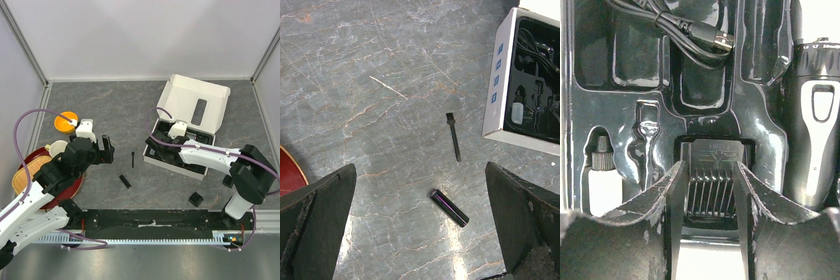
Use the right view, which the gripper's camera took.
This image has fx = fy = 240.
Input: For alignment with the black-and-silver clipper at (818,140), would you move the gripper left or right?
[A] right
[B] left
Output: A
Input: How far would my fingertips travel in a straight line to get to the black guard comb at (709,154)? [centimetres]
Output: 1.0 centimetres
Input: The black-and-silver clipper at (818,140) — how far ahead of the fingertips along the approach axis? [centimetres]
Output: 1.4 centimetres
